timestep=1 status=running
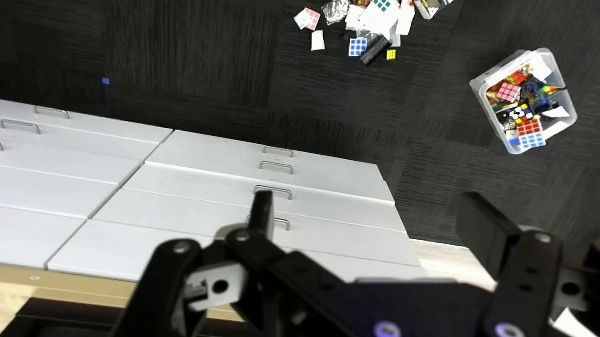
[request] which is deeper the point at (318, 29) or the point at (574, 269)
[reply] the point at (318, 29)
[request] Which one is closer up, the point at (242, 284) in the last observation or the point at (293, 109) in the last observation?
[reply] the point at (242, 284) in the last observation
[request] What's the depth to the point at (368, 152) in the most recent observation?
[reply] 1.47 metres
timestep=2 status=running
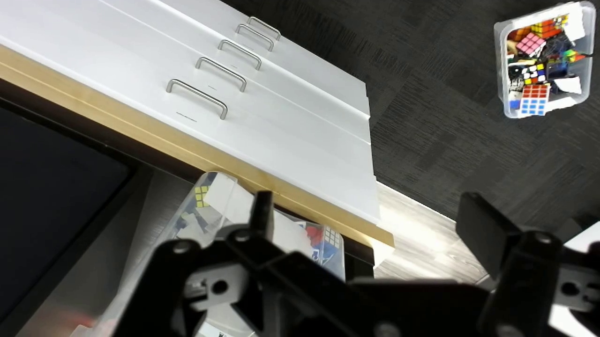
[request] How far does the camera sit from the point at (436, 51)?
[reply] 1.26 metres
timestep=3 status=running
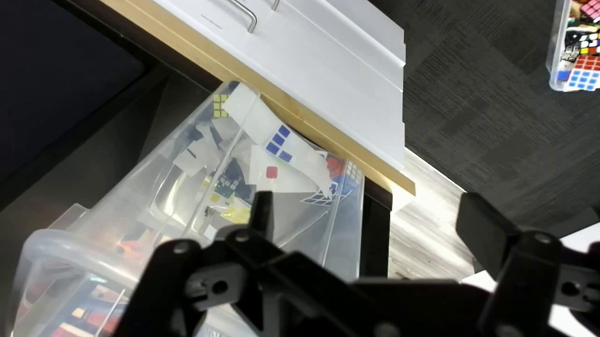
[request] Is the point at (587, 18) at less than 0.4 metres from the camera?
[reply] no
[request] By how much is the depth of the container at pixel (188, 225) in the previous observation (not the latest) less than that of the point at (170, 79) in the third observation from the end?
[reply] 0.91 metres
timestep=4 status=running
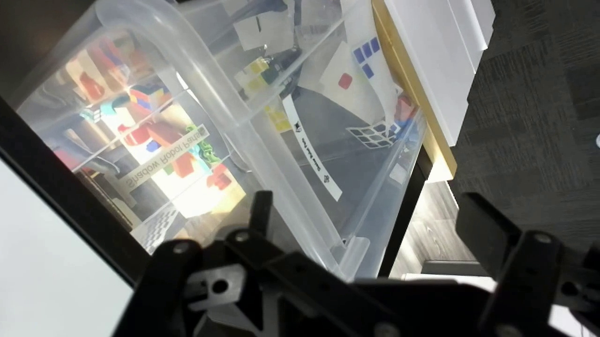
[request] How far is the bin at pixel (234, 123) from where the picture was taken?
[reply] 0.17 metres
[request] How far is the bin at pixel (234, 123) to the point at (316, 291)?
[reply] 0.11 metres
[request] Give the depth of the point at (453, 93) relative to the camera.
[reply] 0.59 metres
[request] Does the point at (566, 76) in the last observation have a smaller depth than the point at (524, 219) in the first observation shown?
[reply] yes
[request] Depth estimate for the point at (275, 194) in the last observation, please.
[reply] 0.20 metres
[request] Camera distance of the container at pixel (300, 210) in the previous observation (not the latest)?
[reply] 0.40 metres
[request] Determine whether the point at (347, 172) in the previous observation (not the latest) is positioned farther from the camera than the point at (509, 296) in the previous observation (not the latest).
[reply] yes
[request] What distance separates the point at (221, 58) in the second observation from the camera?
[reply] 0.82 metres
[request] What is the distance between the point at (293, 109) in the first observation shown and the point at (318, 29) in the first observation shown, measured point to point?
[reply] 0.31 metres
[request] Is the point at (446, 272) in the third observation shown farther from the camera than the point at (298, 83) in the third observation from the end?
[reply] yes
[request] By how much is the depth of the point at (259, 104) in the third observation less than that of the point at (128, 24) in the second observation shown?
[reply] 0.28 metres
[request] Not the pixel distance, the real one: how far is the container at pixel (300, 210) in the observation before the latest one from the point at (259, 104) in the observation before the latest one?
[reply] 0.15 metres
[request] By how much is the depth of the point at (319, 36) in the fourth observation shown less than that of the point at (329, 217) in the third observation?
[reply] 0.07 metres
